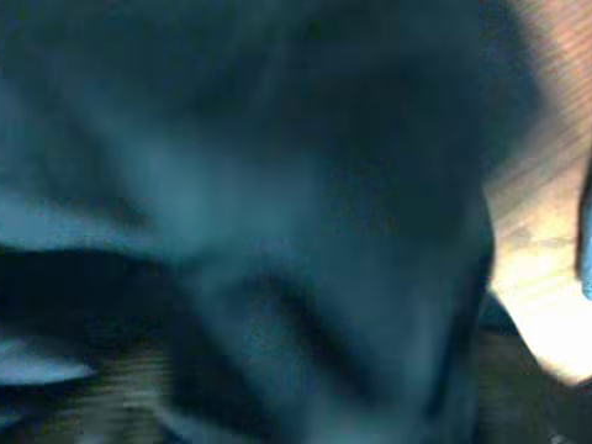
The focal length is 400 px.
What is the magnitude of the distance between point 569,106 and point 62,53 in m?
0.245

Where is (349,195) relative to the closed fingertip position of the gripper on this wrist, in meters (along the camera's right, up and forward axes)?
(0.021, 0.047, 0.099)

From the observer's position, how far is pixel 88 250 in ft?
0.651

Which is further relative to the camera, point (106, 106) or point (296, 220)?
point (296, 220)

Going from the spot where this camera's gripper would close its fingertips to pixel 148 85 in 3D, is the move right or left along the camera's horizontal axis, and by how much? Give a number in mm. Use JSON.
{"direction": "left", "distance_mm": 66}

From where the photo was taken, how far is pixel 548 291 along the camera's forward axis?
0.274 meters

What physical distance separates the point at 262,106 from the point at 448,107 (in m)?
0.090

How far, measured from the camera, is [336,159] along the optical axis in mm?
189

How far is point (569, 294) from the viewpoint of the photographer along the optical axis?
0.279 metres

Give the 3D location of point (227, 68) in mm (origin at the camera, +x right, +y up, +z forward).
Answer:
(-28, 65, 169)

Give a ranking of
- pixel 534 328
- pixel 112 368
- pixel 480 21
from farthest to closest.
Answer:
pixel 534 328 > pixel 480 21 > pixel 112 368

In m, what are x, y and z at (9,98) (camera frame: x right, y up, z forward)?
(-0.112, 0.049, 0.161)

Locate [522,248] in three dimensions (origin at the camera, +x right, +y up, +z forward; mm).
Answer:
(147, -17, 252)

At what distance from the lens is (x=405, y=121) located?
0.188 metres

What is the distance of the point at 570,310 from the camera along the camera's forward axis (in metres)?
0.287

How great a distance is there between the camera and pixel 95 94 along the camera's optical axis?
168 mm

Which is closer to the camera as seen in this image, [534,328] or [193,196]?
[193,196]

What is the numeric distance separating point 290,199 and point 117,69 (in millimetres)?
91

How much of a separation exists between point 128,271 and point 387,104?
5.96 inches

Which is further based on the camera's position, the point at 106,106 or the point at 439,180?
the point at 439,180

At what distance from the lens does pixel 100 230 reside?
19.4 centimetres

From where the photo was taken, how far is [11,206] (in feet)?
0.592

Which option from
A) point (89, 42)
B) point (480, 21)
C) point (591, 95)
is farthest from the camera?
point (591, 95)

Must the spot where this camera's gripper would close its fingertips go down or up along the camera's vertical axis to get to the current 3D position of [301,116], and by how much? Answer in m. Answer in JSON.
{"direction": "up", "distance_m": 0.082}

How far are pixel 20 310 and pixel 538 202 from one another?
11.39 inches

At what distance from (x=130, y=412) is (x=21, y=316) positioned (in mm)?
156

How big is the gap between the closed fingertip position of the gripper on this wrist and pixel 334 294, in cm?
10.8
